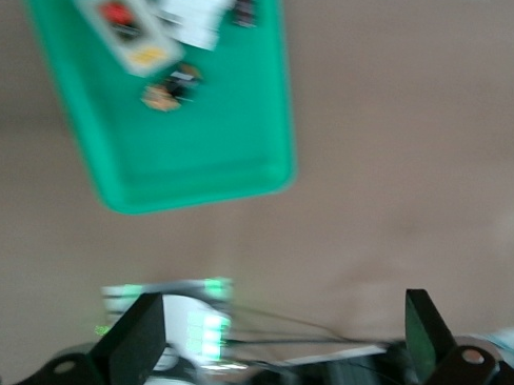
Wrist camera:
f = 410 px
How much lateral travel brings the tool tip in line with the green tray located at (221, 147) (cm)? left: 12.0 cm
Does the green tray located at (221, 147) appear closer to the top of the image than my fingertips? yes
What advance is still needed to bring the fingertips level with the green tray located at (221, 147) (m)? about 0.420 m
